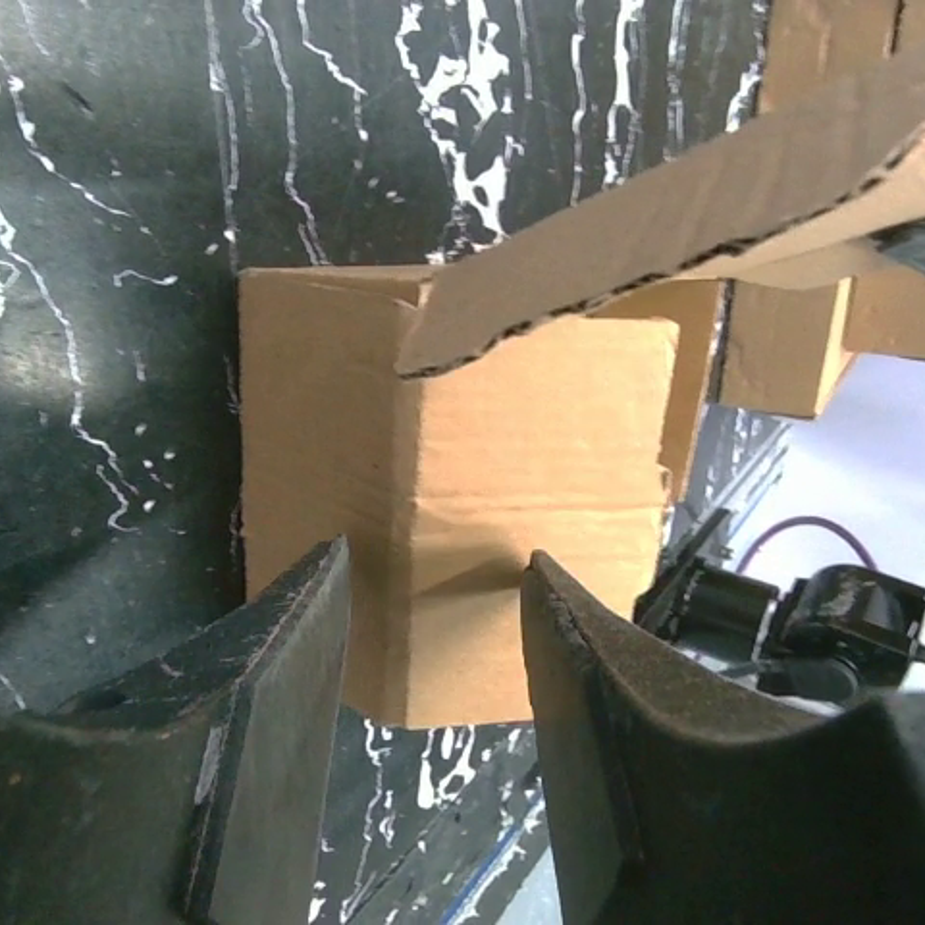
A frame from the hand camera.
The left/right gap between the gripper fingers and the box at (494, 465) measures 1.2 centimetres to the right.
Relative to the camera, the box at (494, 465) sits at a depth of 14.0 centimetres.
